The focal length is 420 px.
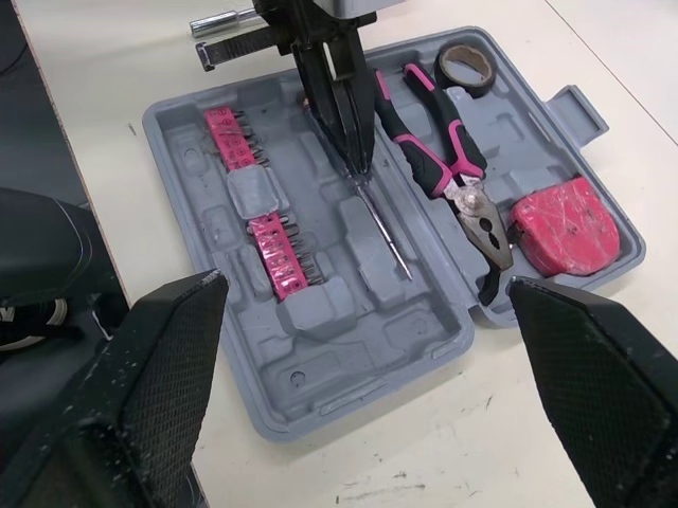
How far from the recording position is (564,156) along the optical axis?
26.8 centimetres

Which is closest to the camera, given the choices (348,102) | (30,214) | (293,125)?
(348,102)

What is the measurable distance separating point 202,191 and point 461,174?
0.504ft

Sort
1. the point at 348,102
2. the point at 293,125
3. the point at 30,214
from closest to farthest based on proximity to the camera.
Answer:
the point at 348,102, the point at 293,125, the point at 30,214

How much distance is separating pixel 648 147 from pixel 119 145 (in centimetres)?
36.5

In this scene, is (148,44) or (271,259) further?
(148,44)

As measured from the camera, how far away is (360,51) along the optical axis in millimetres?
205

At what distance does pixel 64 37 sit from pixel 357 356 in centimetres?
28.7

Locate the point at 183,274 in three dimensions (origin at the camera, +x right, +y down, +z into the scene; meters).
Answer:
(-0.083, 0.009, 0.218)

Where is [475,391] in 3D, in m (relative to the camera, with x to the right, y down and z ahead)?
(0.071, 0.071, 0.219)

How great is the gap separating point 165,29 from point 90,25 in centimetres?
5.1

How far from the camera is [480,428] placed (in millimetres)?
213

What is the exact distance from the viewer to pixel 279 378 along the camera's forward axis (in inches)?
7.95

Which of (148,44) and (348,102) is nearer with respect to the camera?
(348,102)

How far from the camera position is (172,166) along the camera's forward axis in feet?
0.765

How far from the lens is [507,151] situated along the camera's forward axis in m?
0.270

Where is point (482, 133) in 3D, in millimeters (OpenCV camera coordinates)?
(93, -81, 269)

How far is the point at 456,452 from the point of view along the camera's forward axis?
207mm

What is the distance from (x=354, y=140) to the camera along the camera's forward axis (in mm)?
226

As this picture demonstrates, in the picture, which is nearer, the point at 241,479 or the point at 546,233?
the point at 241,479

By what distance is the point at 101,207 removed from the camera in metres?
0.234

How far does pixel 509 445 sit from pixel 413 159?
0.166 m

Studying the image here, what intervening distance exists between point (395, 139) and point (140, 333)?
21.8 centimetres
